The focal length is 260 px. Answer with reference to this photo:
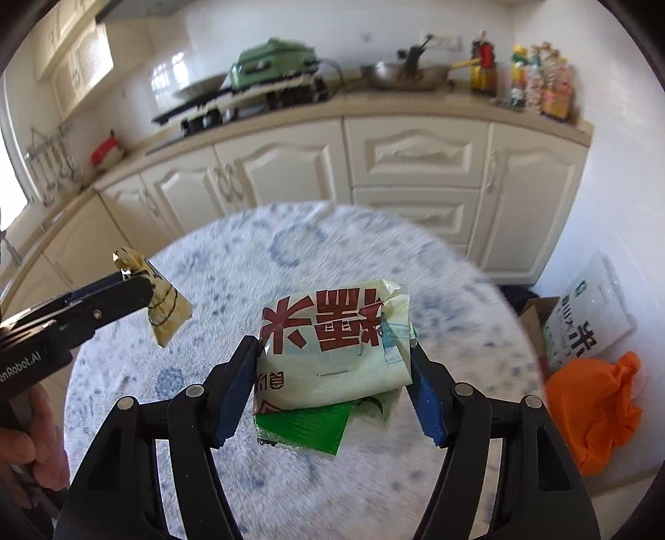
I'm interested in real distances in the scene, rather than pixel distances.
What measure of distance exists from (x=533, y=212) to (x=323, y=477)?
0.919 meters

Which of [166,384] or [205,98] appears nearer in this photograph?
[166,384]

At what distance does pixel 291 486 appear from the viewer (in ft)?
0.429

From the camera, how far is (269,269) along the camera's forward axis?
28.2 cm

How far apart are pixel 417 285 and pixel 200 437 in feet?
0.718

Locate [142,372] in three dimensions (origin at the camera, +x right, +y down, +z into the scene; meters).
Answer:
(-0.198, 0.107, 0.209)

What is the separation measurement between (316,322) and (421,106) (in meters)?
0.631

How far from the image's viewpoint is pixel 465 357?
0.574 feet

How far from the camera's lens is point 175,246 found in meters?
0.362

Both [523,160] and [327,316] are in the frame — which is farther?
[523,160]

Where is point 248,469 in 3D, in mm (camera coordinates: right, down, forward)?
(-57, 145, 141)

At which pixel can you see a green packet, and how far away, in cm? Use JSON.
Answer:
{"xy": [308, 428], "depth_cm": 7.7}

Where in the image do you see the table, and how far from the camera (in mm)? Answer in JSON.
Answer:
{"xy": [249, 257], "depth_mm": 304}

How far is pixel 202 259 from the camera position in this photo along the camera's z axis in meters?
0.321

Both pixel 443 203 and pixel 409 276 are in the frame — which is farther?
pixel 443 203

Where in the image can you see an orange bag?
(594,407)

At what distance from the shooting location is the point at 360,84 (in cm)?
79.2

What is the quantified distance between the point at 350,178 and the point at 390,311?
2.143 ft

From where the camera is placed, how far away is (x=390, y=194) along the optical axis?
27.85 inches

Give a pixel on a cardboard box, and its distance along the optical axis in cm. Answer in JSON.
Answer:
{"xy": [538, 322], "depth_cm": 62.8}

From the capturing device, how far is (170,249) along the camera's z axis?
14.06 inches
